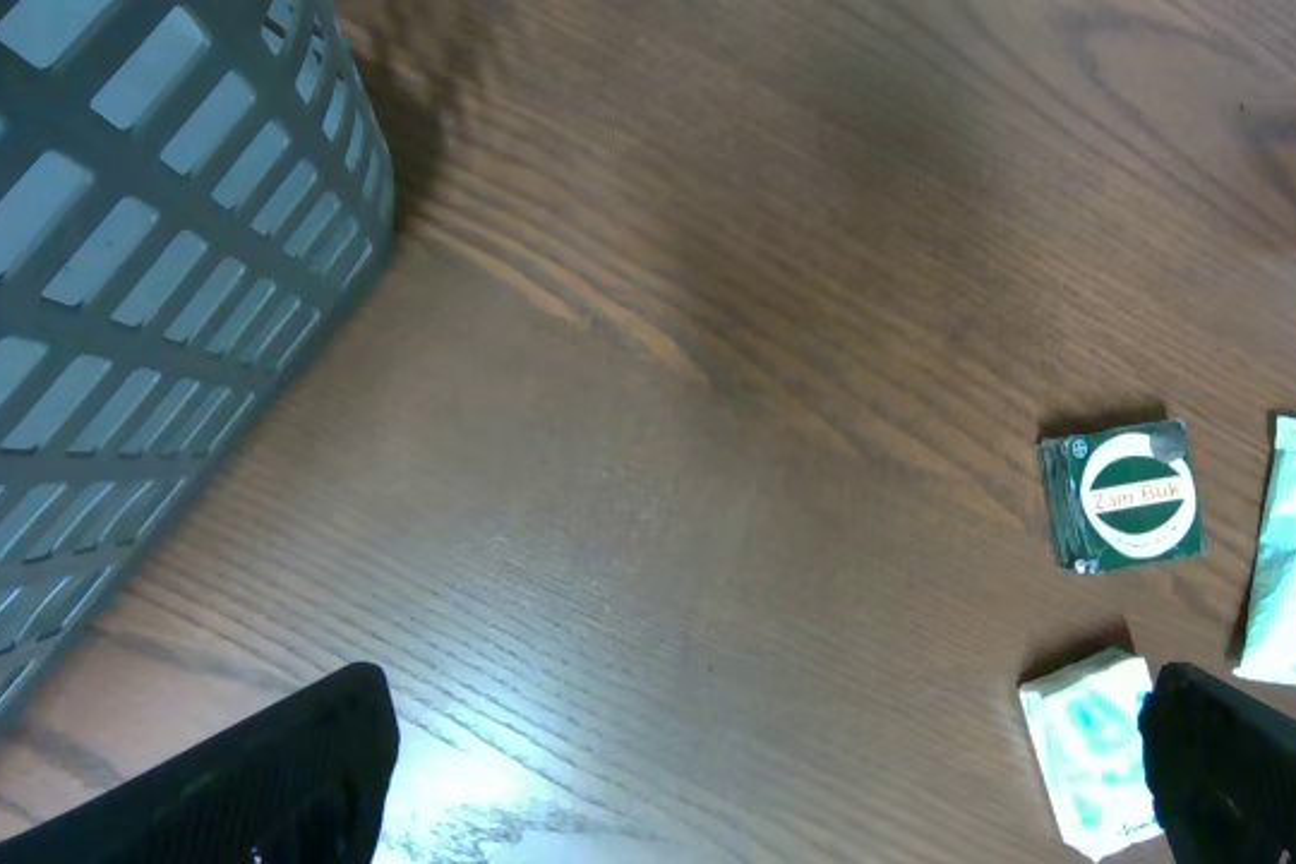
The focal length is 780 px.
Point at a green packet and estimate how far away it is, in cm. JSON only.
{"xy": [1126, 519], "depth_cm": 34.3}
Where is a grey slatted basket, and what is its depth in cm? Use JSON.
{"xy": [193, 166], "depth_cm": 18.2}
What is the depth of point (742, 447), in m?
0.346
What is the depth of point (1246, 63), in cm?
41.0
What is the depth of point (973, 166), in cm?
37.9
